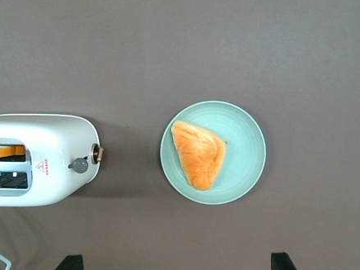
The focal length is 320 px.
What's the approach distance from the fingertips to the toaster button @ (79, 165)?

33.3 centimeters

